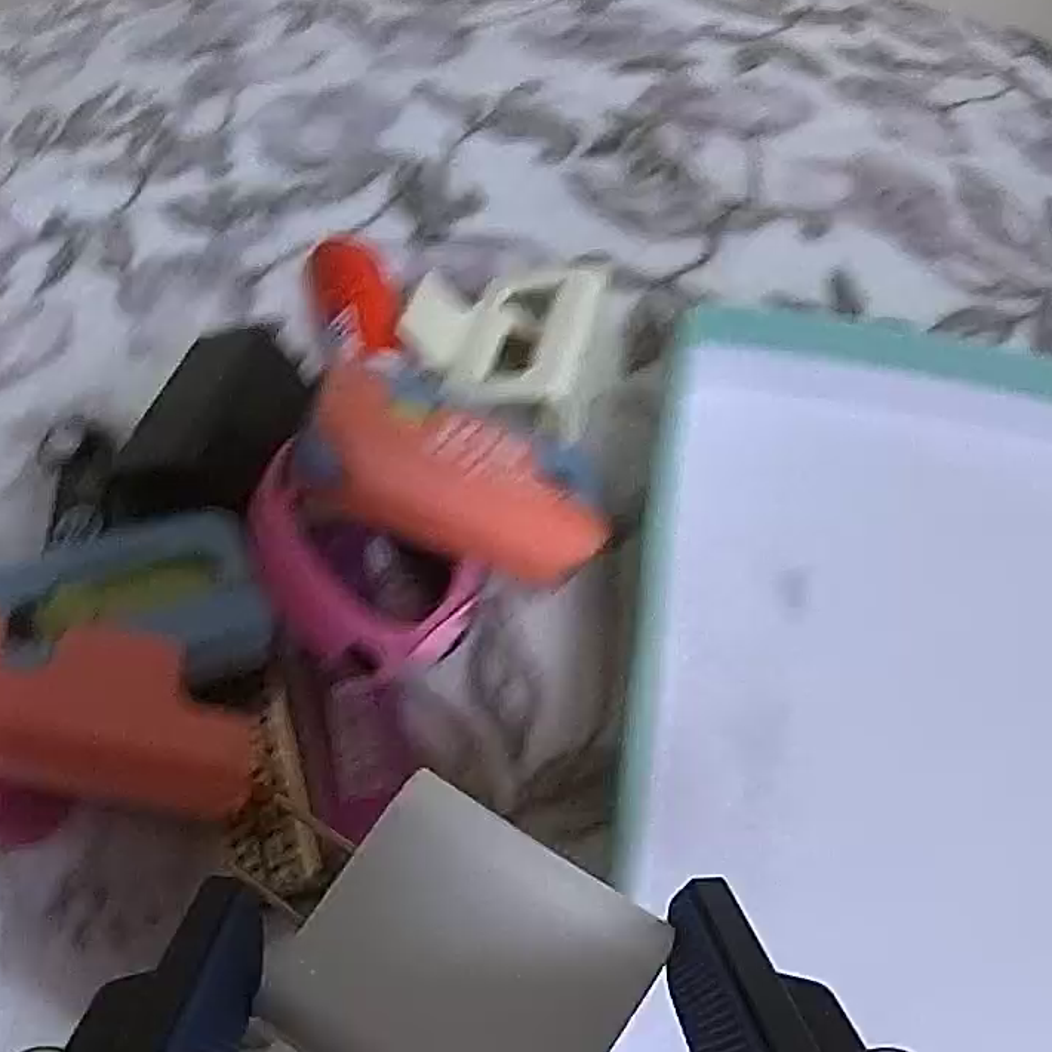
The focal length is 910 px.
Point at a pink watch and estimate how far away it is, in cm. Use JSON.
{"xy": [334, 618], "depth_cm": 18.5}
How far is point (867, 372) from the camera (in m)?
0.21
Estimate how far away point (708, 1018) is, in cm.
9.7
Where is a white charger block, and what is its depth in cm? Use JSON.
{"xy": [465, 980], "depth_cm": 10.9}
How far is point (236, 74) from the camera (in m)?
0.35
